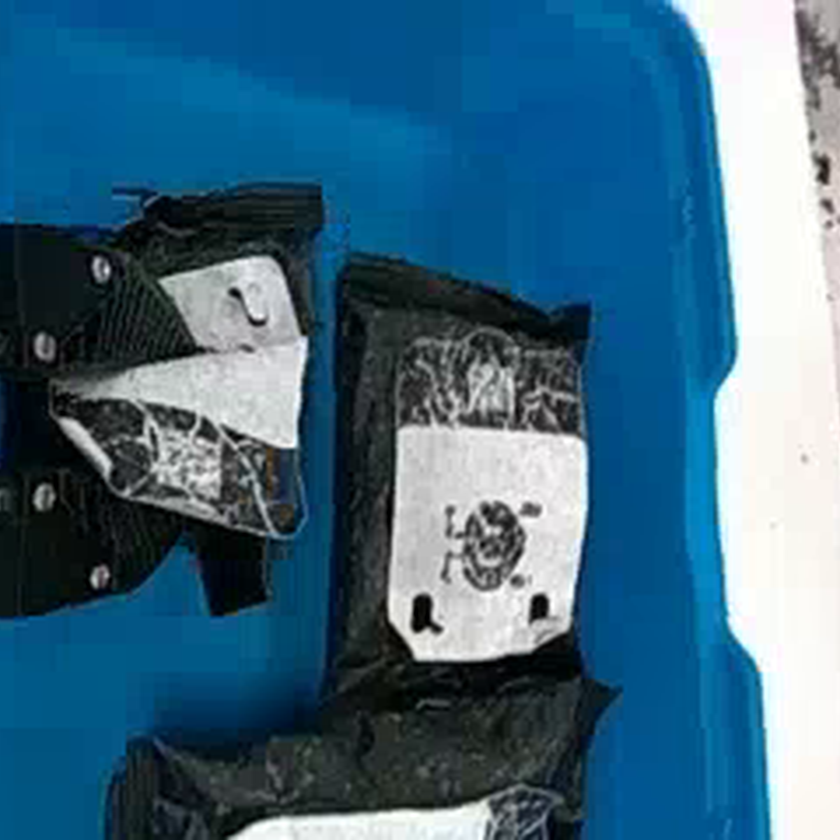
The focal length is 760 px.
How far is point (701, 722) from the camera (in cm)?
21.2
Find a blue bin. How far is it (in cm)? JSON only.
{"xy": [495, 124], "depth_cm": 26.2}
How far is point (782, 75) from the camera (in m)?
0.398
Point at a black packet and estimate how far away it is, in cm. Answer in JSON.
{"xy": [421, 768], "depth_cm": 19.4}
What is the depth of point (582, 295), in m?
0.254
